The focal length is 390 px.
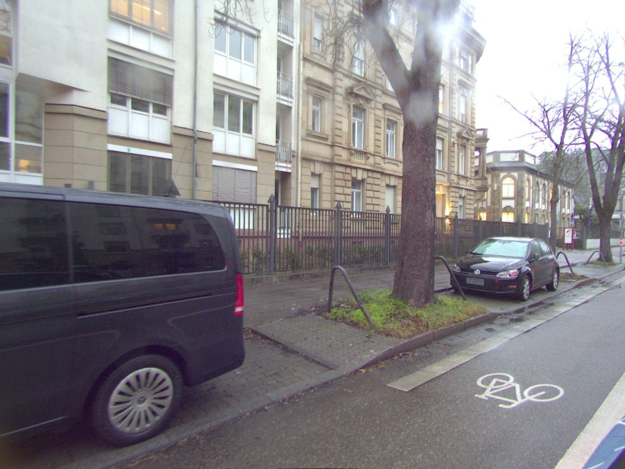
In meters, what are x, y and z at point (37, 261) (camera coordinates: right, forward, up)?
(-1.75, 2.50, -0.16)

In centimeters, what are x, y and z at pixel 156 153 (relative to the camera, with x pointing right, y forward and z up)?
(-552, 1379, 276)

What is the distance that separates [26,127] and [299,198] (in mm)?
10783

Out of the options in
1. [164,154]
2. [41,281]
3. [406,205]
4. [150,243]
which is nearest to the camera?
[41,281]

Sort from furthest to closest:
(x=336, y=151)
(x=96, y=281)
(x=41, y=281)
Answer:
(x=336, y=151)
(x=96, y=281)
(x=41, y=281)

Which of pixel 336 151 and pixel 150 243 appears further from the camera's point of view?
pixel 336 151

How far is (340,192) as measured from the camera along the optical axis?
65.9 ft

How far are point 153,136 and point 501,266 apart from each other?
39.1 ft

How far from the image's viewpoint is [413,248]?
22.3 ft

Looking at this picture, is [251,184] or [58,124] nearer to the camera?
[58,124]

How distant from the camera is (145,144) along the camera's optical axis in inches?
533

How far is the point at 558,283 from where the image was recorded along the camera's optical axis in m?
10.8

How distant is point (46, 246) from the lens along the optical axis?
252 cm

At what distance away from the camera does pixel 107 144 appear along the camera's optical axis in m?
12.7

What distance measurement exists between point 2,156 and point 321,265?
11.7 m

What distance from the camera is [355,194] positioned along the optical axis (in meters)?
21.4

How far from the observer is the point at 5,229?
2440 mm

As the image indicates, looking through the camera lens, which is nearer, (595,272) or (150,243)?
(150,243)

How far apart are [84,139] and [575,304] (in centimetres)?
1421

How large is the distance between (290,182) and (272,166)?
1.27 meters

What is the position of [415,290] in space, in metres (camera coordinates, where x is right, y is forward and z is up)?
(1.80, 6.71, -0.93)

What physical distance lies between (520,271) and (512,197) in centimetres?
3483

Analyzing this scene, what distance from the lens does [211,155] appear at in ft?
49.9
